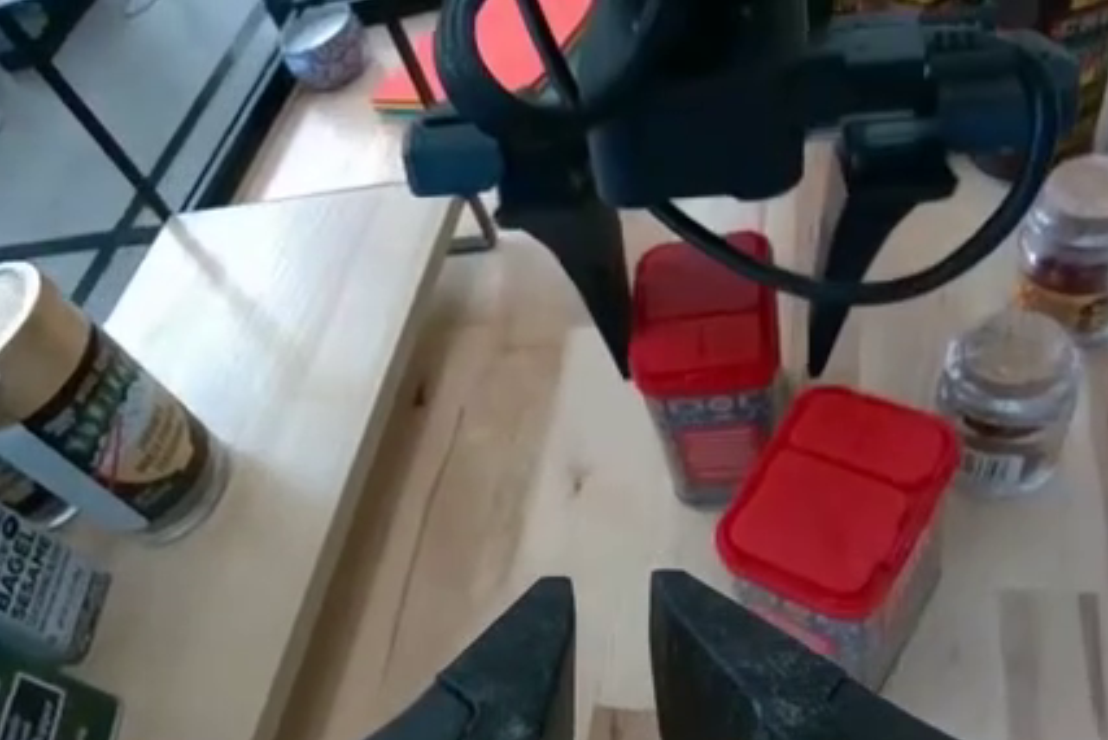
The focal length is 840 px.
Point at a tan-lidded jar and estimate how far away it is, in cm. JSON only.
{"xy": [9, 362], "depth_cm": 27.1}
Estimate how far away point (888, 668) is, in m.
0.27
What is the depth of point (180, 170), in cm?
240.9
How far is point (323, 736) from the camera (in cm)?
33.1
